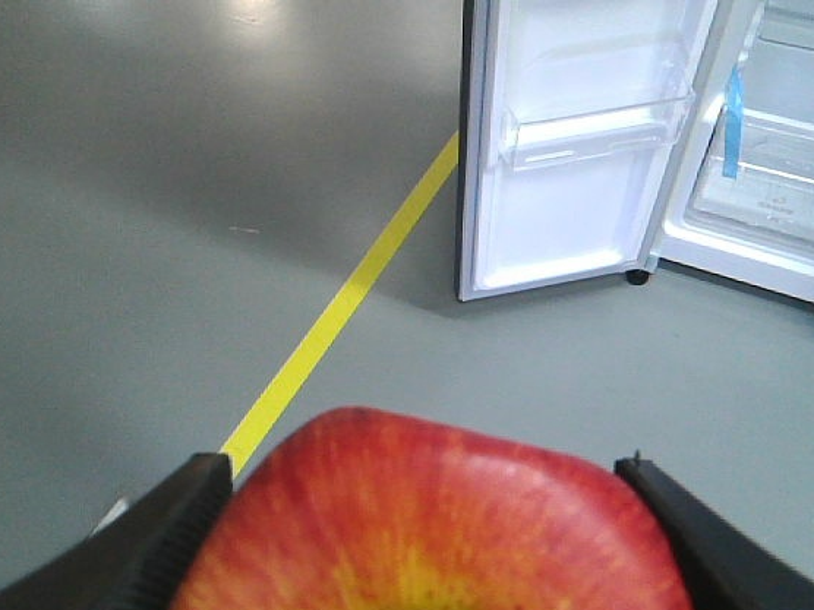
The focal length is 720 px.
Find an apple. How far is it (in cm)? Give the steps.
Pixel: (400, 559)
Endpoints: (198, 555), (672, 555)
Size in pixels = 672 - 198 = 474 px
Real size: about 5.9 cm
Distance from the camera = focal length * real size / size in pixels = 720 * 5.9 / 474 = 9.0 cm
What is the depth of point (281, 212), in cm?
166.2
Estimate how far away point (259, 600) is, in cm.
8.3
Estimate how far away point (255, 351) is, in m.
1.402
